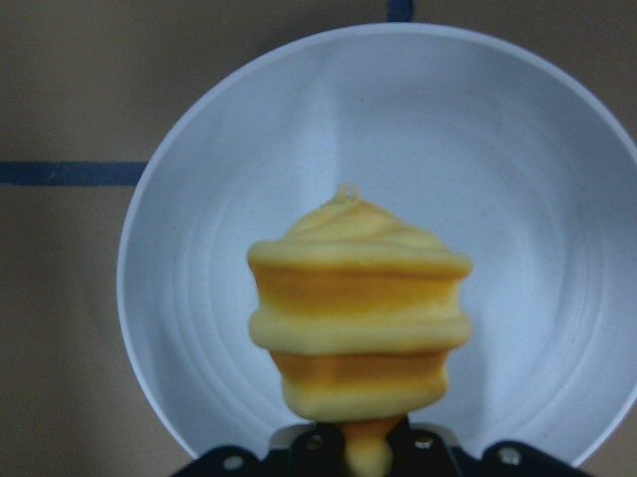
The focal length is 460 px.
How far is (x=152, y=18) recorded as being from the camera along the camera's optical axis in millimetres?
174

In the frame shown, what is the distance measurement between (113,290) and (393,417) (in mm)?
143

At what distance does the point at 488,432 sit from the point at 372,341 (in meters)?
0.131

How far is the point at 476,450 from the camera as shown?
11.0cm

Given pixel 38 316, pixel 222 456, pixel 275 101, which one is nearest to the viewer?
pixel 222 456

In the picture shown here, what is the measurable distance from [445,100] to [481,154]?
0.025 meters

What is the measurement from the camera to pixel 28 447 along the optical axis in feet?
0.752

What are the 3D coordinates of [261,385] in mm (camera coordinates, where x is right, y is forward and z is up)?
(-26, 205, -64)

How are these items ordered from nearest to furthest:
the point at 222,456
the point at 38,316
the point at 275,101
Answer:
1. the point at 222,456
2. the point at 275,101
3. the point at 38,316

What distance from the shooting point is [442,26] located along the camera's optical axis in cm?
16.5

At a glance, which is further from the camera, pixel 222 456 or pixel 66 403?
pixel 66 403

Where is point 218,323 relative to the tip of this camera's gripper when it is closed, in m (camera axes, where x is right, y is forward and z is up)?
(-0.055, 0.037, 0.022)

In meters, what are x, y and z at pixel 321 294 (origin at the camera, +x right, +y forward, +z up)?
(0.001, 0.109, -0.013)

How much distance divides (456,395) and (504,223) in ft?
0.261

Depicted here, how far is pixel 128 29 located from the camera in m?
0.175

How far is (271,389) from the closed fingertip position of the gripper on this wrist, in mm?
57

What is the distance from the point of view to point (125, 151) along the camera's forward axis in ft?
0.616

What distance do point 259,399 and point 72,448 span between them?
0.104 m

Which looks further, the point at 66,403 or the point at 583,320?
the point at 66,403

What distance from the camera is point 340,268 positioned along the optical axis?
10.8 centimetres

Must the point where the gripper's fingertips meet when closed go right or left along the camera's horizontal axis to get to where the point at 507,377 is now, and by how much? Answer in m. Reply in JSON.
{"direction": "right", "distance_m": 0.070}

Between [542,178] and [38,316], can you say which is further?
[38,316]

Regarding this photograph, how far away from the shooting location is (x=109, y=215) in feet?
0.641

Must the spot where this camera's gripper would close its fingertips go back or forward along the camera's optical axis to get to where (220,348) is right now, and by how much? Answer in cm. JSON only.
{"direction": "forward", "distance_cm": 3.9}

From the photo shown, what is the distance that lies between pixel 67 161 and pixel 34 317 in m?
0.075

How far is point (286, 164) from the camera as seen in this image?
181mm

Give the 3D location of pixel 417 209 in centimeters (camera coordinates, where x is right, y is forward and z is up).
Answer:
(3.9, 18.5, 1.2)
